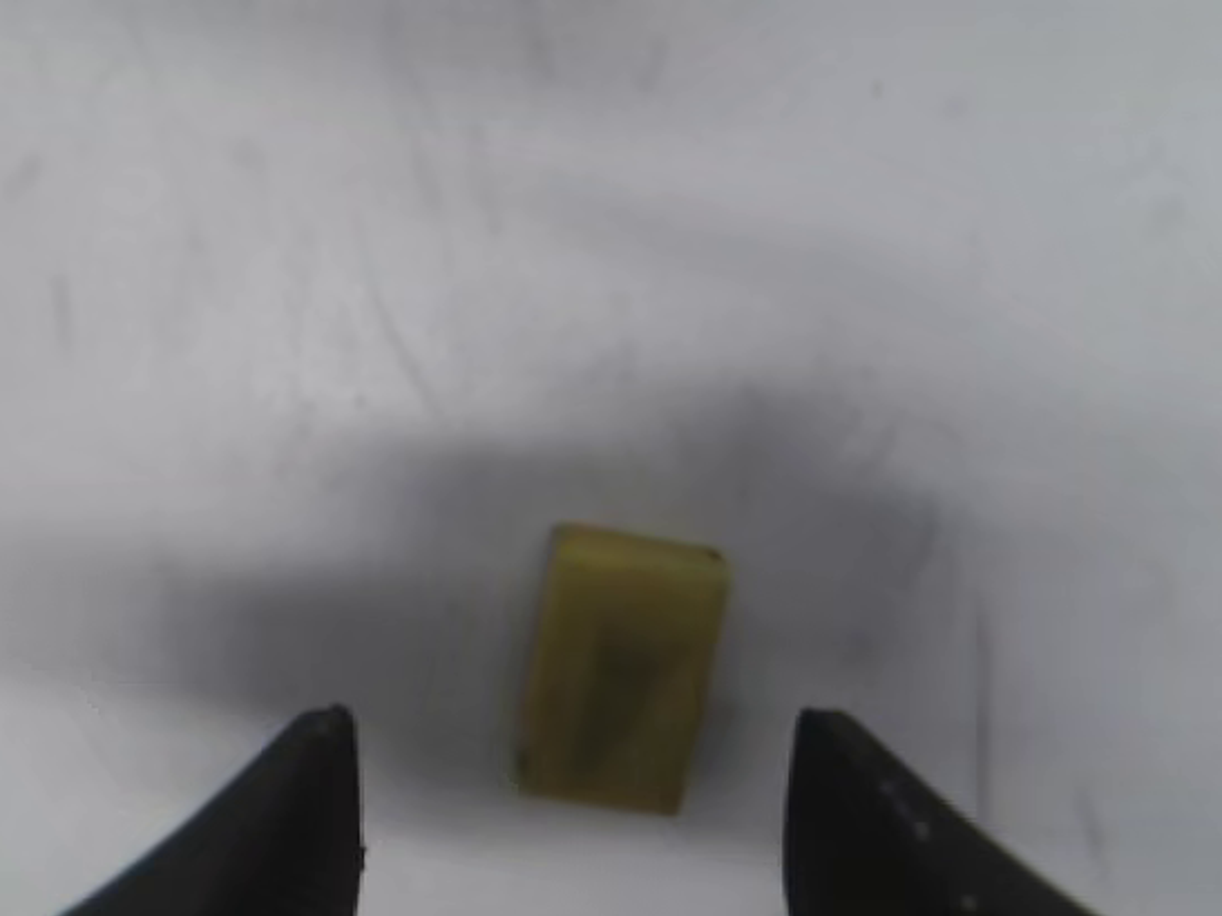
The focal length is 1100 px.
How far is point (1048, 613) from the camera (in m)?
0.139
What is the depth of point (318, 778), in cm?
10.1
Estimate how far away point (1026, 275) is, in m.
0.129
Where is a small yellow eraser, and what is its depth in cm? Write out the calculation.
Pixel: (626, 662)
Endpoints: (597, 804), (645, 534)
Span in pixels = sqrt((645 - 597)**2 + (804 - 534)**2) = 274 px
Actual span ~ 3.3 cm
Depth = focal length * actual span / span in pixels = 1100 * 3.3 / 274 = 13.2 cm
